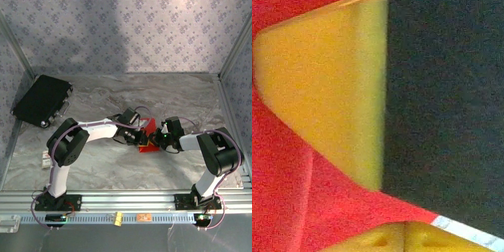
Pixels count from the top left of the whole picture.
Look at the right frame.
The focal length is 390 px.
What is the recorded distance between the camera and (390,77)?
0.063 meters

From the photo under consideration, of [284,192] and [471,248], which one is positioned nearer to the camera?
[471,248]

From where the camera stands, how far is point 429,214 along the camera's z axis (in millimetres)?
154

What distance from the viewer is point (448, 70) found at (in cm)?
6.2

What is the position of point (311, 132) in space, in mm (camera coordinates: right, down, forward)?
(-13, 1, 78)

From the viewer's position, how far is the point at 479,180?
0.224 feet

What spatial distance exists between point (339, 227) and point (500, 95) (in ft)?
0.256

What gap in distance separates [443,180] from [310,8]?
0.056m

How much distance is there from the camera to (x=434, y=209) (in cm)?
7.2

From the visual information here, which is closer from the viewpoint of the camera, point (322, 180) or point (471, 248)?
point (471, 248)

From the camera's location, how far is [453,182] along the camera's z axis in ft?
0.226

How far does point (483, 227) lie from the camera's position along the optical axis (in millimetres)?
72

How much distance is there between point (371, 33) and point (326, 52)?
1.1 cm

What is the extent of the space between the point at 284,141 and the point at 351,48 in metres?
0.047

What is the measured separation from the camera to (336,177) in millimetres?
118

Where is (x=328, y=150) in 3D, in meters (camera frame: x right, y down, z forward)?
(-0.009, 0.005, 0.075)

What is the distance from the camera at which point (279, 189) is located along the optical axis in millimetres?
106

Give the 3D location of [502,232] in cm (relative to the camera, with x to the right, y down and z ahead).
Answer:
(2.3, 1.9, 7.2)
